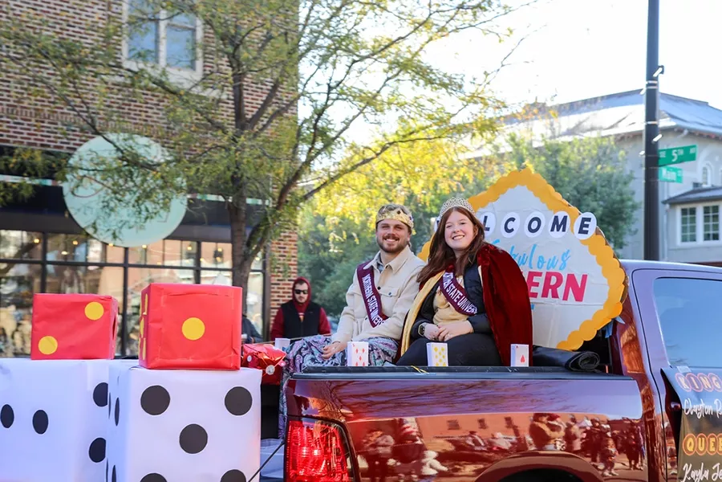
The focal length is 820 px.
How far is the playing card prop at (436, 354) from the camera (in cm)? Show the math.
Edges: (437, 342), (437, 366)
True size ≈ 10.9 cm
Size in the image = 366 - 342 = 24 px
Distance from the camera = focal length × true size / size in the image = 820 × 10.9 / 24 = 372.4 cm
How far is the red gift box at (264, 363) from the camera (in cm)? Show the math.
Edges: (240, 364), (284, 364)
True size ≈ 22.4 cm
Size in the image = 284 - 240 = 44 px
Distance from the camera = focal length × true size / size in the image = 820 × 22.4 / 44 = 417.5 cm
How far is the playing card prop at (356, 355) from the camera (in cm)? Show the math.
Edges: (357, 341), (357, 366)
True size ≈ 10.8 cm
Size in the image = 366 - 341 = 25 px
Distance from the camera = focal length × true size / size in the image = 820 × 10.8 / 25 = 354.2 cm
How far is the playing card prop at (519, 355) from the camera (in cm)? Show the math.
Edges: (519, 343), (519, 367)
True size ≈ 10.8 cm
Size in the image = 367 - 343 = 24 px
Distance from the camera = focal length × true size / size in the image = 820 × 10.8 / 24 = 369.0 cm
